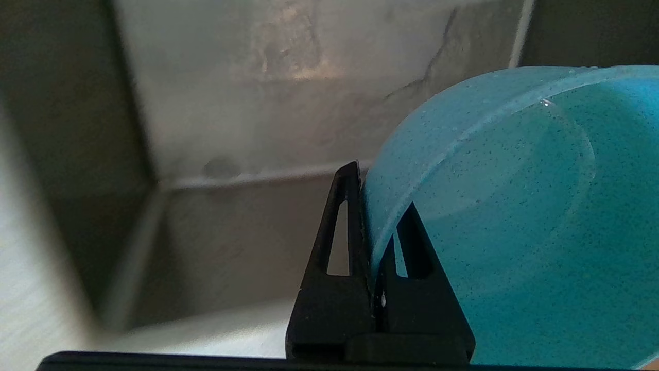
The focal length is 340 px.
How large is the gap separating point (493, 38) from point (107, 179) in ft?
1.587

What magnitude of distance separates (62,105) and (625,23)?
1.711 ft

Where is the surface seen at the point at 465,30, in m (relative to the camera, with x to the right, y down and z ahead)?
(0.177, -0.210, 0.437)

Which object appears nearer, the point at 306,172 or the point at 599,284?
the point at 599,284

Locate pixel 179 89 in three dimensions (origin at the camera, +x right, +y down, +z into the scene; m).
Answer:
(-0.164, -0.108, 0.359)

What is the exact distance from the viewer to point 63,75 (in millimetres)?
222

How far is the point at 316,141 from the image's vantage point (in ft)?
1.404

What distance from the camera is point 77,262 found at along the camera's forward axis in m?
0.212

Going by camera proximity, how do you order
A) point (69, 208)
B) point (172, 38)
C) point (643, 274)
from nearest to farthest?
point (643, 274) → point (69, 208) → point (172, 38)

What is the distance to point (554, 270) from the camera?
0.171 metres

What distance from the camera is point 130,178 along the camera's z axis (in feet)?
1.071

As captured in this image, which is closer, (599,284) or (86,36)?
(599,284)

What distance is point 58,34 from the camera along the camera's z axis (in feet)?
0.732

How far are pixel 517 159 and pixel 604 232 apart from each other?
55 millimetres

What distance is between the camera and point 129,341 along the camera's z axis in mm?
220

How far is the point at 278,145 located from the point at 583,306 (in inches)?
13.26

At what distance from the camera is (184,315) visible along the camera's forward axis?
9.29 inches

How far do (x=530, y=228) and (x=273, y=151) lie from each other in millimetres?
306

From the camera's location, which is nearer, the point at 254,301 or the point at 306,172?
the point at 254,301

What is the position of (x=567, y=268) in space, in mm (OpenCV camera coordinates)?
(120, 40, 168)

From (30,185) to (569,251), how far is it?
0.285m

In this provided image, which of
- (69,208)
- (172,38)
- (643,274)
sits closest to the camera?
(643,274)

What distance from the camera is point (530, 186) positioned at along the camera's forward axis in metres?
0.170
